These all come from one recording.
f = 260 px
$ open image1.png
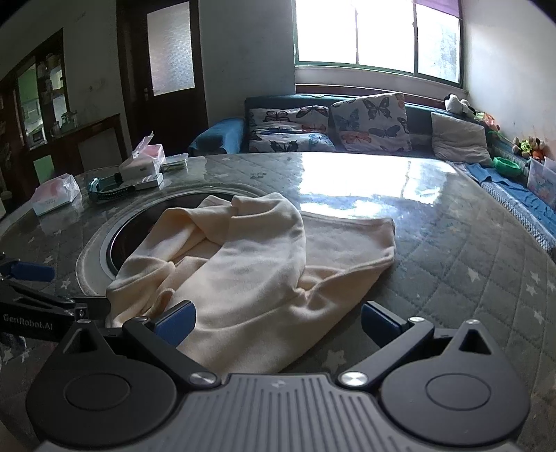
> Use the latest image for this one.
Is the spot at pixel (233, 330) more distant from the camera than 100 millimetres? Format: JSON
{"estimate": true}
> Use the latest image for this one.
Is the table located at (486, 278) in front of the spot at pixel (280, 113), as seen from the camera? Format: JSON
{"estimate": true}
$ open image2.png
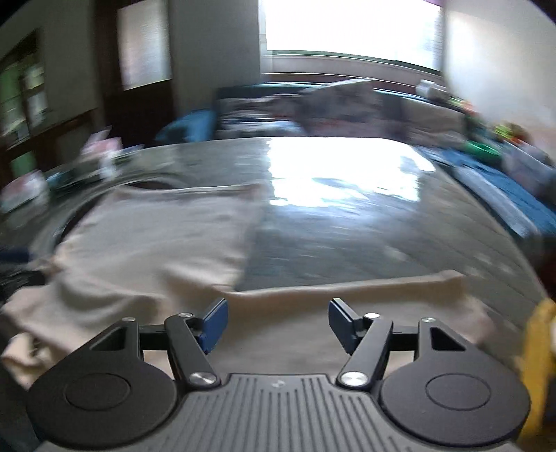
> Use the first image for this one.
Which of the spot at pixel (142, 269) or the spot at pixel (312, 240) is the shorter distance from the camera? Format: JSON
{"estimate": "spot at pixel (142, 269)"}
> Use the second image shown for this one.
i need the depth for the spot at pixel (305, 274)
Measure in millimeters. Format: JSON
{"estimate_mm": 243}
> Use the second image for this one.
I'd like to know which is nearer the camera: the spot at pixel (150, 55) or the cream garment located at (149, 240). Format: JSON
{"estimate": "cream garment located at (149, 240)"}
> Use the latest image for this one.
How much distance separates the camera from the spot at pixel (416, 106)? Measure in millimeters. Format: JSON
{"estimate_mm": 1712}
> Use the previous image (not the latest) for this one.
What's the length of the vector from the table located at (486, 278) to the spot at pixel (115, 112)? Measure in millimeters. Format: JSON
{"estimate_mm": 2888}
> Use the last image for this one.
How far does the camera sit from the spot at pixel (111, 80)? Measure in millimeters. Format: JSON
{"estimate_mm": 1823}
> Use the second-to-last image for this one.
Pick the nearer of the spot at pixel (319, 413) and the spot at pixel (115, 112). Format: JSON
{"estimate": "spot at pixel (319, 413)"}
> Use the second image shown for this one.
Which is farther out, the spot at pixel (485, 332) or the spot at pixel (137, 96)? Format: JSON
{"estimate": "spot at pixel (137, 96)"}
